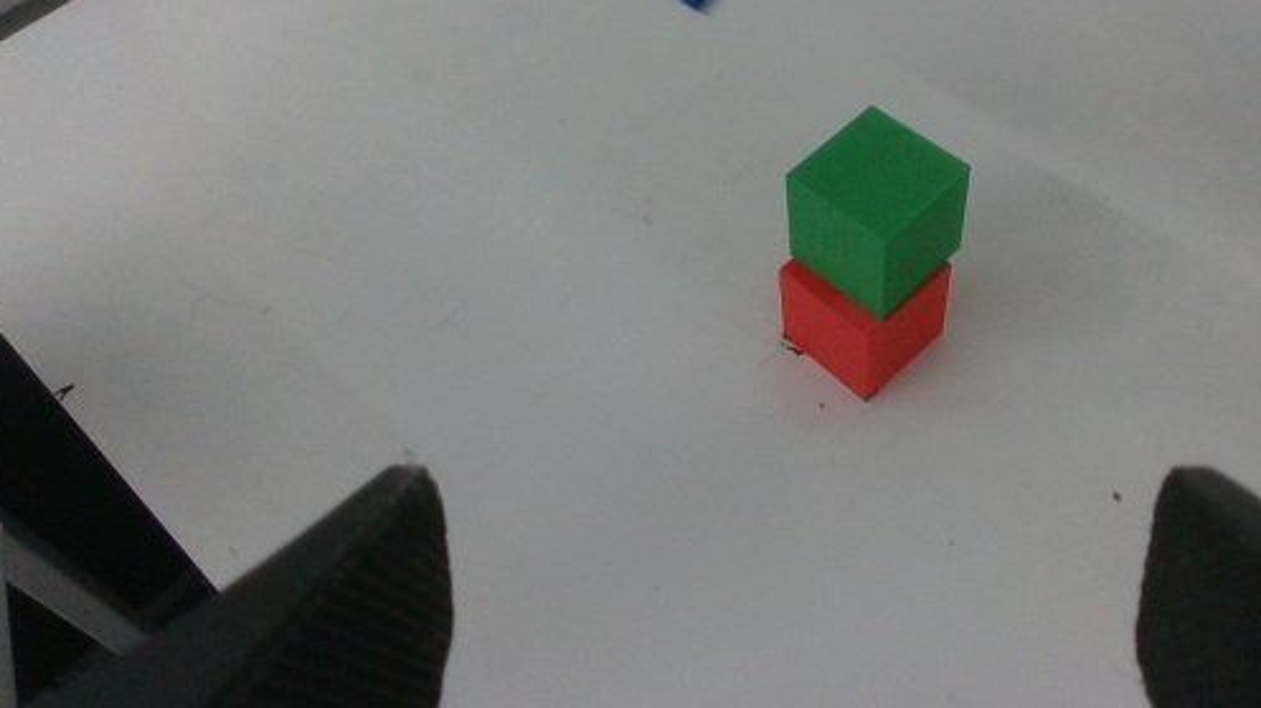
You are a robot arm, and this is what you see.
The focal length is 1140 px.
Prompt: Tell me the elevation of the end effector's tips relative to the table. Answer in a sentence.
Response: The tips are 0.308 m up.

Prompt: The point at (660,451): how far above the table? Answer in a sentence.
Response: Its height is 0.000 m.

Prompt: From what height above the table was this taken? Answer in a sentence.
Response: It's 0.421 m up.

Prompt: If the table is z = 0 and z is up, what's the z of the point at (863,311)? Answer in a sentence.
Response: It's 0.052 m up.

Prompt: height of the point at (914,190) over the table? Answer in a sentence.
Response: It's 0.108 m up.

